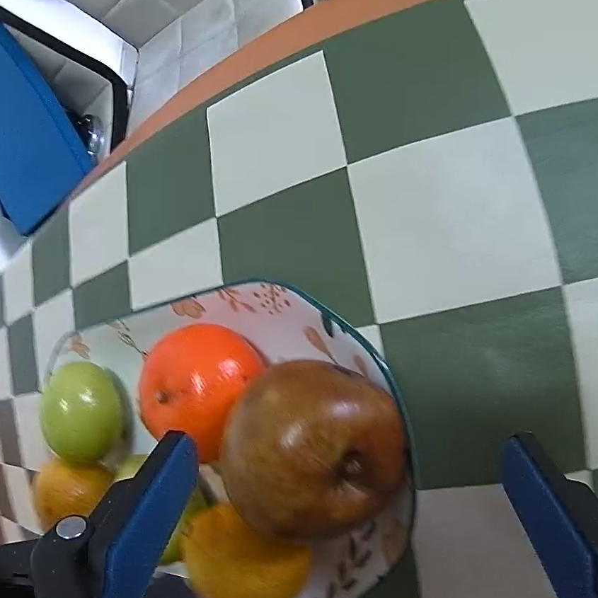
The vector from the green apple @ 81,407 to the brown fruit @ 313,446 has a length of 16 centimeters.
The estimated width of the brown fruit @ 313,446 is 6 centimeters.
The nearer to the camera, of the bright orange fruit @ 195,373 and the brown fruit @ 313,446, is the brown fruit.
